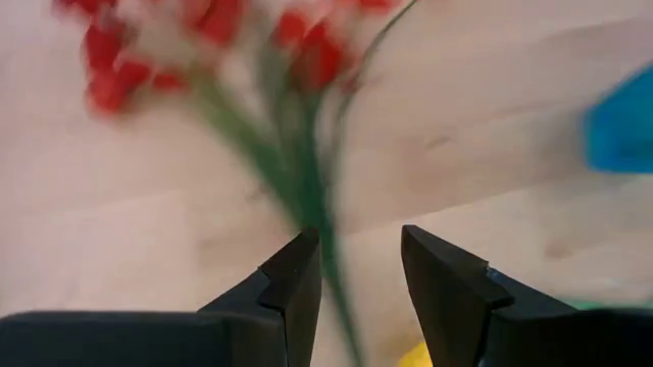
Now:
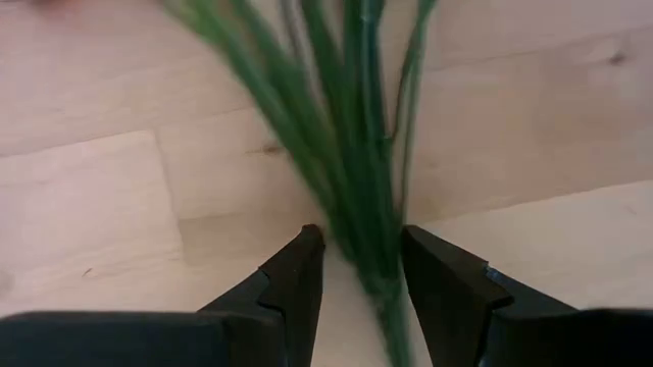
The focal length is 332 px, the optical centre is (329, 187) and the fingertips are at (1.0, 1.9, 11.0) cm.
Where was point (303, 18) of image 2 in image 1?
[275, 124]
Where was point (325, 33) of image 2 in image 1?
[288, 131]
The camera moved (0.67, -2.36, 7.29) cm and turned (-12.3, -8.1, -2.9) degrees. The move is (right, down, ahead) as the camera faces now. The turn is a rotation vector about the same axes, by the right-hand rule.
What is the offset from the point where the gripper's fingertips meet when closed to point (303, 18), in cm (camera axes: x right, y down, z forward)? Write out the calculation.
Match in image 1: (275, 124)
Lens distortion: small
Without the rotation = (275, 124) rotated by (12.3, 8.1, 2.9) degrees = (326, 45)
Shift in y = 45 - 18 = 27 px
Pixels from centre = 45 - 187 = -142 px
Depth = (focal length · move down - pixels from centre · move ahead) / shift = (332 · (-2.36) - (-142) · 7.29) / 27 = (-783.52 - (-1035.18)) / 27 = 251.66 / 27 = 9.3 cm
Right of the camera = (x - centre x) · depth / focal length = (303 - 329) · 9.3 / 332 = -0.7 cm
Down from the camera = (y - centre y) · depth / focal length = (18 - 187) · 9.3 / 332 = -4.7 cm
From the fingertips = (right, down, depth) - fingertips = (-0.7, -4.7, 9.3) - (1.0, 1.9, 11.0) = (-1.7, -6.6, -1.7) cm
If I closed now, would that point be between the fingertips? no
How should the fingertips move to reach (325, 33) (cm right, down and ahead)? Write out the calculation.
Match in image 1: (288, 131)
Lens distortion: small, but the point shifts too little to triangulate reliably
Depth by eye ≈ 10.4 cm
Right of the camera = (x - centre x) · depth / focal length = (325 - 329) · 10.4 / 332 = -0.1 cm
Down from the camera = (y - centre y) · depth / focal length = (33 - 187) · 10.4 / 332 = -4.8 cm
From the fingertips = (right, down, depth) - fingertips = (-0.1, -4.8, 10.4) - (1.0, 1.9, 11.0) = (-1.1, -6.7, -0.6) cm
If I closed now, would that point be between the fingertips? no
